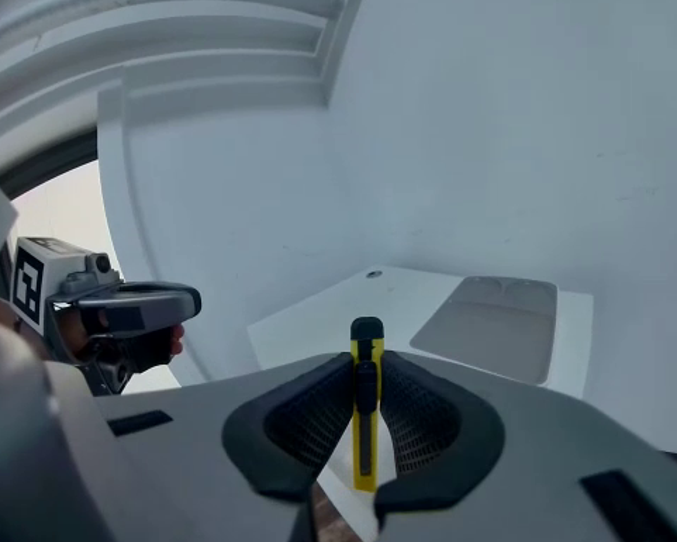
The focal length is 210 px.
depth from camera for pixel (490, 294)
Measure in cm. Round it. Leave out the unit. 33
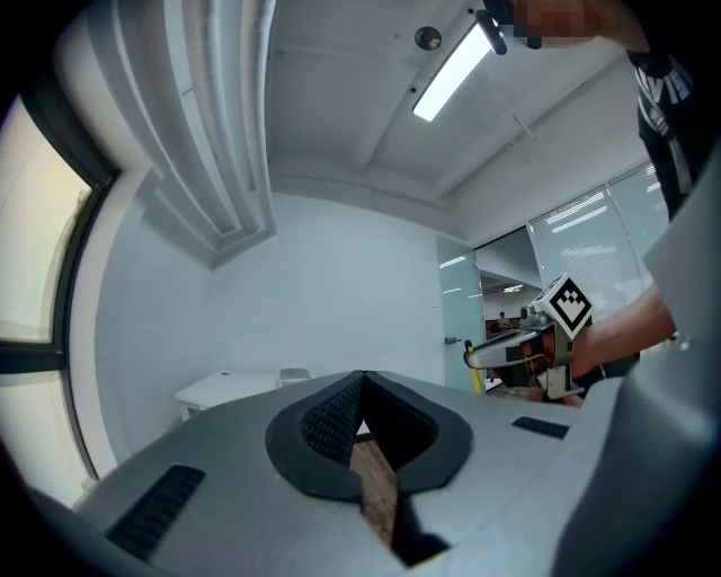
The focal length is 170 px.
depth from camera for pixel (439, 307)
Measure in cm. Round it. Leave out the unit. 193
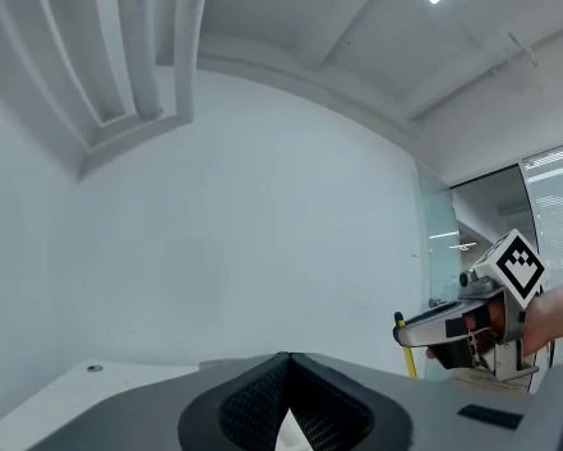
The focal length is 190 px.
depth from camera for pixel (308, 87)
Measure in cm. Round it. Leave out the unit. 167
